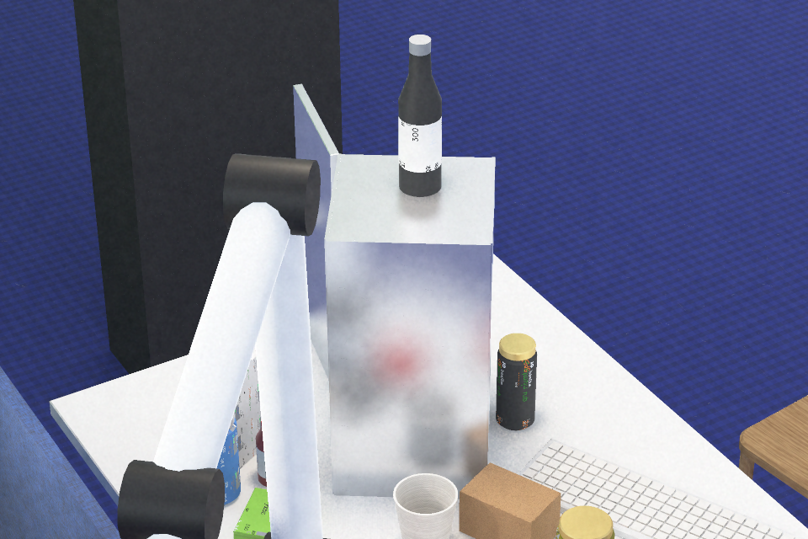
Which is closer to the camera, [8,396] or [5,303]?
[8,396]

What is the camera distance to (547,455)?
3.071 m

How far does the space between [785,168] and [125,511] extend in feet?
12.025

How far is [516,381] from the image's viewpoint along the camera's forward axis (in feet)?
10.130

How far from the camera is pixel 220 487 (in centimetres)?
217.8

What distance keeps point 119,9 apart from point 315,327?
109.8 centimetres

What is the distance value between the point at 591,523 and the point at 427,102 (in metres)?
0.611

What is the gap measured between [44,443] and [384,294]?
536 mm

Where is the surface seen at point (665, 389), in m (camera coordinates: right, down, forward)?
(0.599, 0.275, 4.694)

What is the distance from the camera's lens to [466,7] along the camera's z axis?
632.0 centimetres

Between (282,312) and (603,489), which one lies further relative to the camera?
(603,489)

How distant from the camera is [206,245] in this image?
4.501 m

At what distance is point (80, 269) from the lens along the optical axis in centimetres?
511.7

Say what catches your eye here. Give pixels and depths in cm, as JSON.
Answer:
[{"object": "box", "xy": [507, 507], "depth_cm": 288.2}, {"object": "cup", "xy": [425, 506], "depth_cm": 293.7}]

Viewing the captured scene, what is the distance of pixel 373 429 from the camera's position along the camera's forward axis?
2949 millimetres

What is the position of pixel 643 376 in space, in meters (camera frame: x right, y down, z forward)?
(0.554, 0.248, 4.735)

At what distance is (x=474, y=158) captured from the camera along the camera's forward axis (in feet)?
9.690

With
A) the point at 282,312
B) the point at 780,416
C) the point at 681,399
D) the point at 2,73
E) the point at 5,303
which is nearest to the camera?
the point at 282,312
